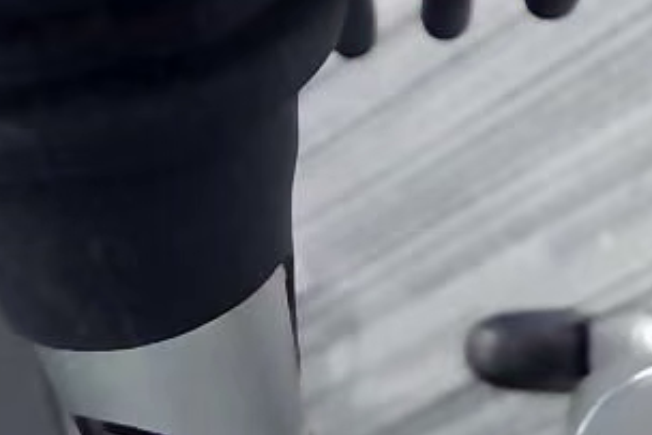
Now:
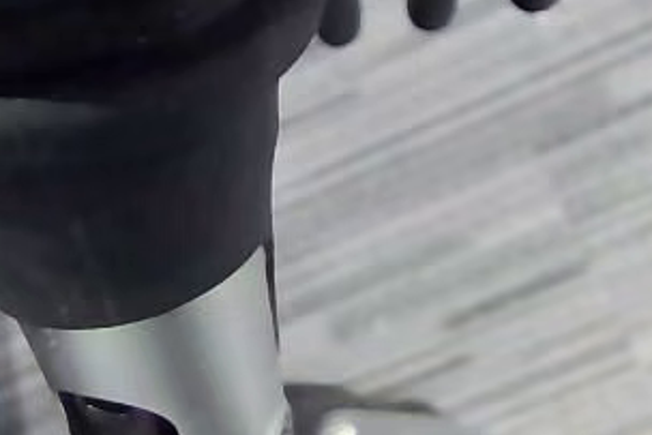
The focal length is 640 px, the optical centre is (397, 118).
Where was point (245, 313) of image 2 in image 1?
on the gripper
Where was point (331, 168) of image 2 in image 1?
[524, 86]
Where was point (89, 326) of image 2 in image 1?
on the gripper
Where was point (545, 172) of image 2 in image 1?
out of view
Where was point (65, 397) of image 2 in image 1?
on the gripper
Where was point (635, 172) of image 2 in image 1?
out of view
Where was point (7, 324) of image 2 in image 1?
hidden
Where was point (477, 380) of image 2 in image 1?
out of view
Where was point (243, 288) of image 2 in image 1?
on the gripper
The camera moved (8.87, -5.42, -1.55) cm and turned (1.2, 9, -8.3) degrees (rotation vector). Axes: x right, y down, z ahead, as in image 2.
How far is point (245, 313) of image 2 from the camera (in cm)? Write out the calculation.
Match in image 1: it moves with the camera, so can't triangulate
Estimated depth ≈ 7.0 cm
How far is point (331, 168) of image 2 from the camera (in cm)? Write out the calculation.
Match in image 1: (524, 86)
Lens distortion: small
With the camera's turn undone = (524, 86) rotated by (-1.2, -9, 8.3) degrees = (424, 111)
Disparity in x = 424 - 331 = 93 px
Pixels from centre = 424 - 397 = 27 px
Depth = (focal length * move right - pixels from centre * move ahead) / disparity = (640 * 8.87 - 27 * (-1.55)) / 93 = (5676.8 - (-41.85)) / 93 = 5718.65 / 93 = 61.5 cm
